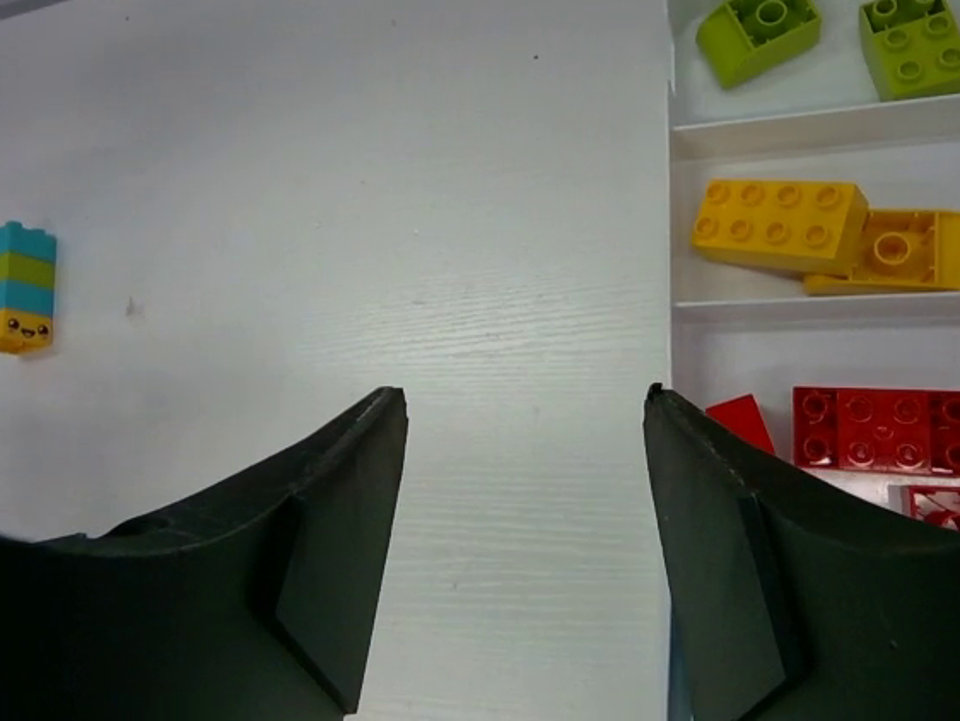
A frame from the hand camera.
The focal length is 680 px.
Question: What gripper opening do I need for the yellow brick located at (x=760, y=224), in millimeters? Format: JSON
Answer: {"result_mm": 35}

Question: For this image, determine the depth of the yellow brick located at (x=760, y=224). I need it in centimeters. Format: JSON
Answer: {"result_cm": 27.1}

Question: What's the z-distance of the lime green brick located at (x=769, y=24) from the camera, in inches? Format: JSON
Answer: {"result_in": 11.7}

